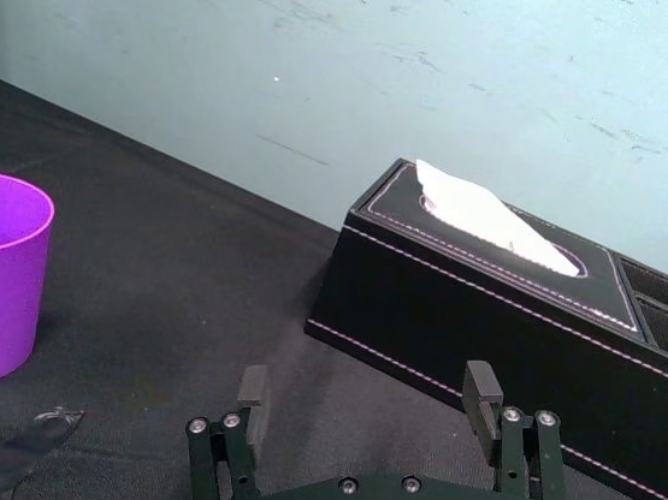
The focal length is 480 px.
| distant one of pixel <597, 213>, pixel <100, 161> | pixel <597, 213> |
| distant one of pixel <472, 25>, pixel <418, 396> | pixel <472, 25> |
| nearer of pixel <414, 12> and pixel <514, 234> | pixel <514, 234> |
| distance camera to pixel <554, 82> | 21.7 in |
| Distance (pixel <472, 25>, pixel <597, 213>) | 11.0 in |
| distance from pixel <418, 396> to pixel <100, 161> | 13.1 in |
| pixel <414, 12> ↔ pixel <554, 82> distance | 7.3 in |
